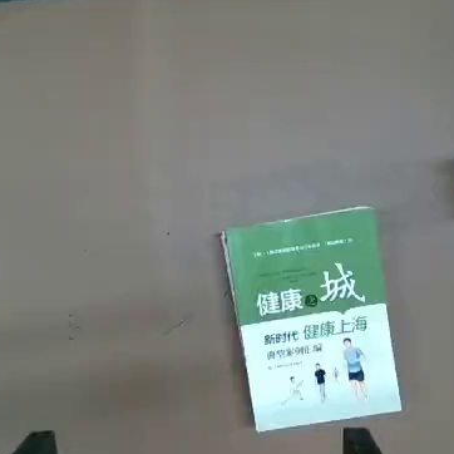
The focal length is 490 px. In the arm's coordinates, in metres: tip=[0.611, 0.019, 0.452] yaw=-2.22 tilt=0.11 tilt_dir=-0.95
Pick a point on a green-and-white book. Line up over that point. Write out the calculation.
Green-and-white book: pixel (314, 315)
Spot straight below the gripper: (213, 303)
Gap right in the image ≈ 0.116 m
Gap up in the image ≈ -0.011 m
Image right, in the arm's axes = (cos(yaw), sin(yaw)) = (cos(-2.22), sin(-2.22)) = (-0.605, -0.797)
Image up, in the arm's axes = (-sin(yaw), cos(yaw)) = (0.797, -0.605)
Move = gap right * image right + gap up * image up = 0.116 * (-0.605, -0.797) + (-0.011) * (0.797, -0.605) = (-0.079, -0.086) m
Target = tip + move = (0.611, 0.019) + (-0.079, -0.086) = (0.532, -0.067) m
Distance to move = sqrt((-0.079)^2 + (-0.086)^2) = 0.117 m
Lined up to begin with (within 0.02 m)? 0.117 >= 0.02, so no
